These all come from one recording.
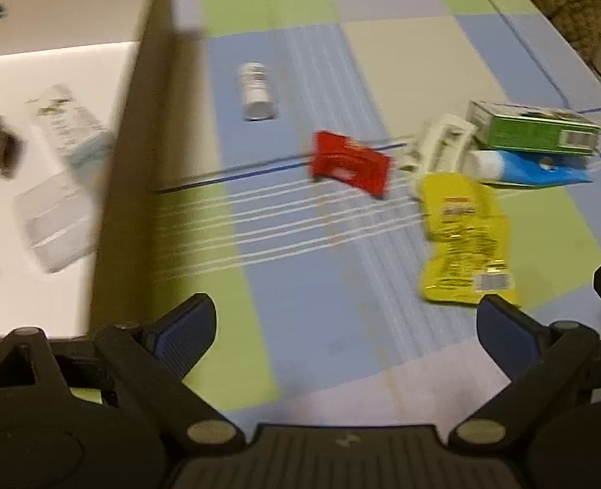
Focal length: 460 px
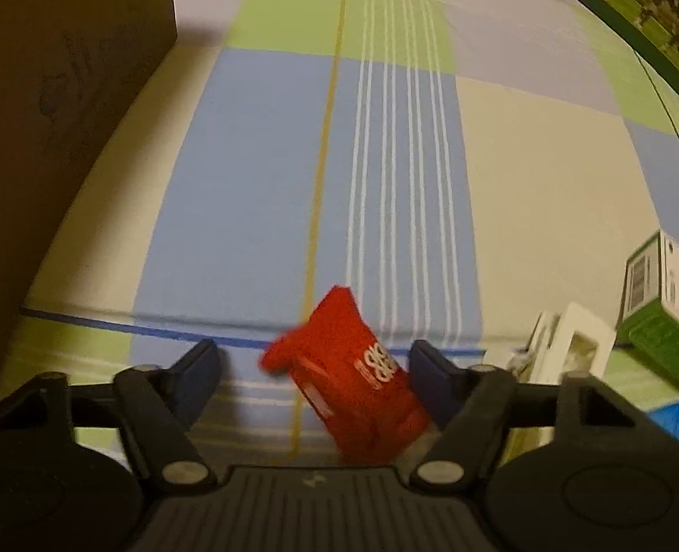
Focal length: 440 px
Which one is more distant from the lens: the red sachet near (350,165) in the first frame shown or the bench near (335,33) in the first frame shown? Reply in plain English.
The bench is further away.
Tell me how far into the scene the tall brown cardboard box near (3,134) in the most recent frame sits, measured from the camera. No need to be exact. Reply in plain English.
Around 11 centimetres.
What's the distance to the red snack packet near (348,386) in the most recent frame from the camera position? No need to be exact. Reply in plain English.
I'd estimate 14 centimetres.
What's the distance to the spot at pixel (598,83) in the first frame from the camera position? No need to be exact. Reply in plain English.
The depth is 44 centimetres.
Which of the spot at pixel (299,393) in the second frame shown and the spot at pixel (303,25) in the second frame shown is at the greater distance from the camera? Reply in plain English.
The spot at pixel (303,25) in the second frame shown, I'd say.
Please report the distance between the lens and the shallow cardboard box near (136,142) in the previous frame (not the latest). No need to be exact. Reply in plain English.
27 centimetres, roughly.
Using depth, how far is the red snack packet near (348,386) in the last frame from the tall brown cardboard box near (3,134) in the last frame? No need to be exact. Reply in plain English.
That's roughly 15 centimetres.
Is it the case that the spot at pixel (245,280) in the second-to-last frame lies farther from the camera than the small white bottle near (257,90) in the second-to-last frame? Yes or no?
No.
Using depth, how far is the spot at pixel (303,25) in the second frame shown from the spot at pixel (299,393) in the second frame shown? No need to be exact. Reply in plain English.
Around 22 centimetres, point to point.
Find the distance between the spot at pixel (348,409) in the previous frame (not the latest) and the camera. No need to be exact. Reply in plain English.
28 centimetres, roughly.
